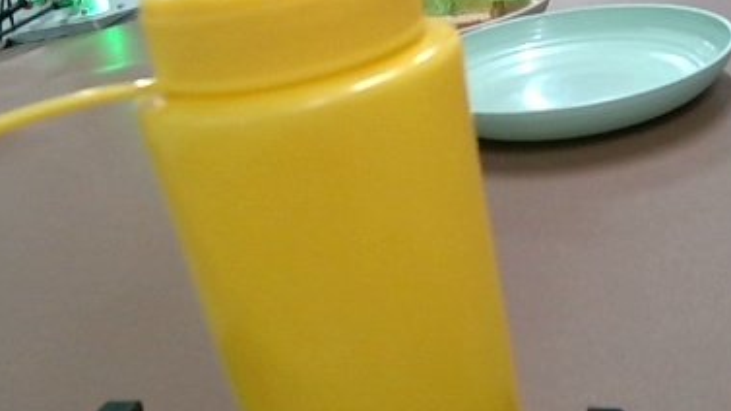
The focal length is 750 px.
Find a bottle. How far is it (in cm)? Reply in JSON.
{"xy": [307, 123], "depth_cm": 8.8}
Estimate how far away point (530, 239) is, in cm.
31.1
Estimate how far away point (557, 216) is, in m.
0.32
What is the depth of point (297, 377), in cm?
10.3
